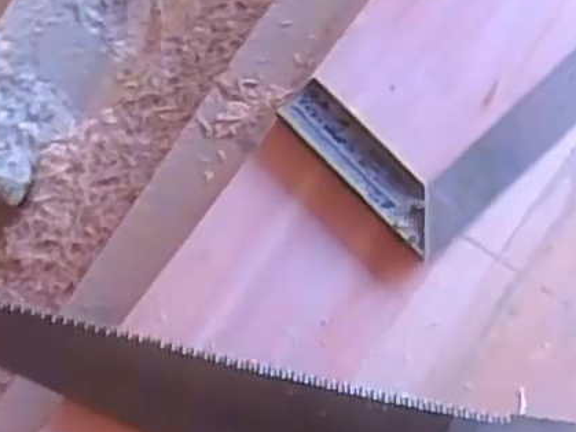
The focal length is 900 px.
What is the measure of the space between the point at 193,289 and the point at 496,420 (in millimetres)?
230

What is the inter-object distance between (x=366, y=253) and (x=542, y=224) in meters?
0.129

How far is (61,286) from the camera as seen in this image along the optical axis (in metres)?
0.816

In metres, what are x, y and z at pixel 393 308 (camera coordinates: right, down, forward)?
(0.074, 0.065, 0.626)

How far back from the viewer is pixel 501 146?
2.136 feet

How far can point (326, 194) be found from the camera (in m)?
0.653

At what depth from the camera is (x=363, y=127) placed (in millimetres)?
661

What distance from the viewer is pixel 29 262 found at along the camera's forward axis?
32.21 inches

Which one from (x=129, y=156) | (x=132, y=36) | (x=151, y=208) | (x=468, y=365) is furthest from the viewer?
(x=132, y=36)

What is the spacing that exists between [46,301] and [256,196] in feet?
0.857

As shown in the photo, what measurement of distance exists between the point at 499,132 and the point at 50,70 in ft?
1.338

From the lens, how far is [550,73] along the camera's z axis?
0.661m

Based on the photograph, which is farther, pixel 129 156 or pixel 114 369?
pixel 129 156

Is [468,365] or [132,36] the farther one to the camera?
[132,36]

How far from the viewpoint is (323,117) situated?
666 mm

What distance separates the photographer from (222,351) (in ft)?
2.065

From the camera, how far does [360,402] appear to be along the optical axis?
60.7 cm

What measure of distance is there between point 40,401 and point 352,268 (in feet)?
0.794

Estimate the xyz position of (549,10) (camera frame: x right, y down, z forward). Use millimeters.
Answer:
(199, -157, 684)

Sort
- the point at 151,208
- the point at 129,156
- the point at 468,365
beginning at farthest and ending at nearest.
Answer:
the point at 129,156, the point at 151,208, the point at 468,365

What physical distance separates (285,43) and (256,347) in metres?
0.267

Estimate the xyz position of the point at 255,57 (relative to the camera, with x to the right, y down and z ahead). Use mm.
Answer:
(-26, -130, 755)

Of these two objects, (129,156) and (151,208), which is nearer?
(151,208)
